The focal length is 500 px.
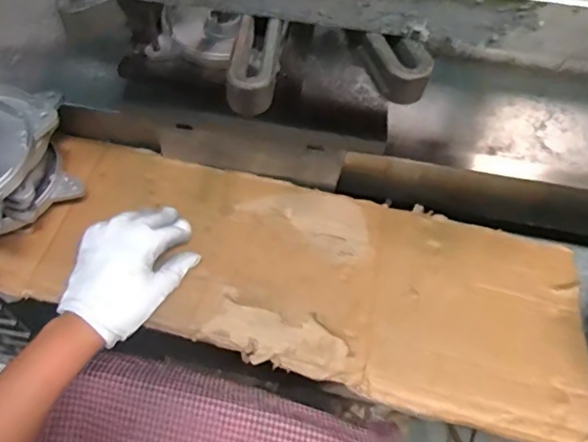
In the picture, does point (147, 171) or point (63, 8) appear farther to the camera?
point (147, 171)

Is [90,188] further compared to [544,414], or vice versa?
[90,188]

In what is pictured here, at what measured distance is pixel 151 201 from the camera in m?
0.557

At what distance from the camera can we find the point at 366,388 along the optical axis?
48.3 centimetres

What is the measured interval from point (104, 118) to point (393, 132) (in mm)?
341

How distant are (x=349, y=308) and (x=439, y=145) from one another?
0.689ft

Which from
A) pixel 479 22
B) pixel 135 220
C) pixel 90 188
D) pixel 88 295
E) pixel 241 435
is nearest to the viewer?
pixel 479 22

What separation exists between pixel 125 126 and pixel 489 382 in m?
0.472

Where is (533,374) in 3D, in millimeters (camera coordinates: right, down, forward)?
(217, 139, 510)

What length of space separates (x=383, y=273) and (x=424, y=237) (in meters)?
0.067

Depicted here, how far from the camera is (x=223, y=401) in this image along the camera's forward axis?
2.177 ft

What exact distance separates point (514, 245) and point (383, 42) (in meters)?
0.331

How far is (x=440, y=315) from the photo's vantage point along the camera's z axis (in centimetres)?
52.8

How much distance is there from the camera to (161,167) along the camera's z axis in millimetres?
585

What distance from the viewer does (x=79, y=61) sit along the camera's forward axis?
0.576 meters

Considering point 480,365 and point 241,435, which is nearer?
point 480,365

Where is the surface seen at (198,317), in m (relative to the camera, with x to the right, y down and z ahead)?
(-0.095, 0.094, 0.493)

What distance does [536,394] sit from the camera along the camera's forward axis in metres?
0.500

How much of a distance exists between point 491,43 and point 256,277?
30.7 cm

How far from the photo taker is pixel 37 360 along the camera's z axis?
1.371 feet

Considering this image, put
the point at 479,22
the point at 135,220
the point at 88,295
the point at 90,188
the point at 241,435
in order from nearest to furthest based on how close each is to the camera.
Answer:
the point at 479,22 → the point at 88,295 → the point at 135,220 → the point at 90,188 → the point at 241,435

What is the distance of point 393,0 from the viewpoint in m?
0.319

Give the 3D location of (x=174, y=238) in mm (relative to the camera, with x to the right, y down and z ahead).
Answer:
(-122, 18, 504)
